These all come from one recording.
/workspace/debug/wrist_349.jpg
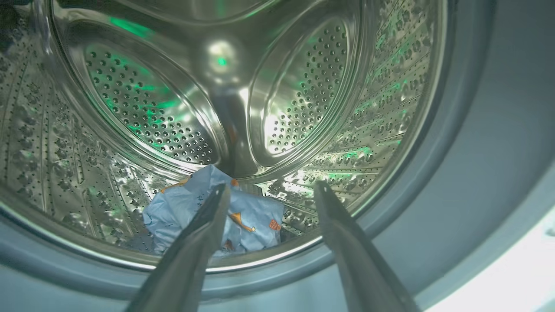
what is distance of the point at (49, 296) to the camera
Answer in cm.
Roughly 13.4 centimeters from the viewpoint.
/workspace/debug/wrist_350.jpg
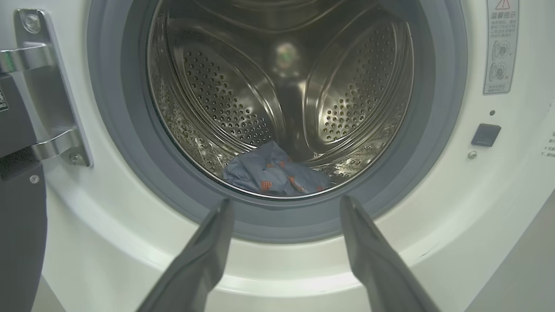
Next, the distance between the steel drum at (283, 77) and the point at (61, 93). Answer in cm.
approx 39.0 centimeters
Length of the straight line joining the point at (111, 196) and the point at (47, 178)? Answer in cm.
The distance is about 6.0 centimeters.
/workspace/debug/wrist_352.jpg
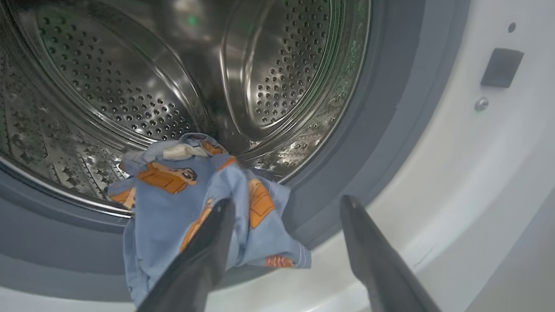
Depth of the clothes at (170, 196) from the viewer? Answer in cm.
I'd estimate 22.0 centimeters.
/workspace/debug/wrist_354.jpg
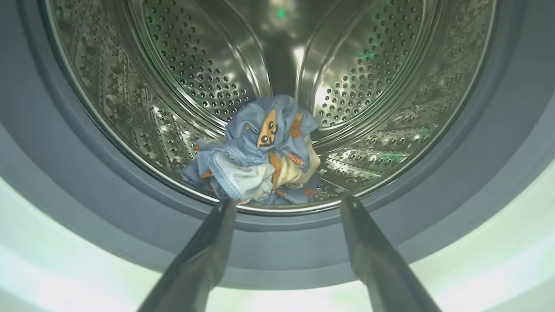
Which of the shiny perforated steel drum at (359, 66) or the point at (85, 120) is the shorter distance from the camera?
The point at (85, 120) is closest.
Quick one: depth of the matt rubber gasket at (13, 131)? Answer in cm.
13.3 centimeters.
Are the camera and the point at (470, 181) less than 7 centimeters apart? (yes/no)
No
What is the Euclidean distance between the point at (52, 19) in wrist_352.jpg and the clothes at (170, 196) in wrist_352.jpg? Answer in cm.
Looks like 34.7 centimeters.
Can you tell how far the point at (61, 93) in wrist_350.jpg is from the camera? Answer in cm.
It's 23.3 centimeters away.
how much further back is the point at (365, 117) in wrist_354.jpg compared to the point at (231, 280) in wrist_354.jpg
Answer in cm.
28.9 centimeters behind.
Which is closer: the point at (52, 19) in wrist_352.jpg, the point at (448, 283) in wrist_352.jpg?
Should be the point at (448, 283) in wrist_352.jpg.
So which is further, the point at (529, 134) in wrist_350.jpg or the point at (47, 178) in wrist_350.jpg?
The point at (47, 178) in wrist_350.jpg sits farther back.
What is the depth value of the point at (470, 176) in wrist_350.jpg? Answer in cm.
26.8 centimeters or so.
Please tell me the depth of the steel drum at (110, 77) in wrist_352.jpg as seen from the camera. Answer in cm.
About 42.2 centimeters.
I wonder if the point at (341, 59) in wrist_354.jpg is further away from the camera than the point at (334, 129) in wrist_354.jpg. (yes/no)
No
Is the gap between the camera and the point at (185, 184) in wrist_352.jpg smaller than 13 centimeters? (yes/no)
No
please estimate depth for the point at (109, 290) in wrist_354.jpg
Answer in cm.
Around 20.7 centimeters.
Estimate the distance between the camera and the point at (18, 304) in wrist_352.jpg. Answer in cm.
I'd say 16.0 centimeters.
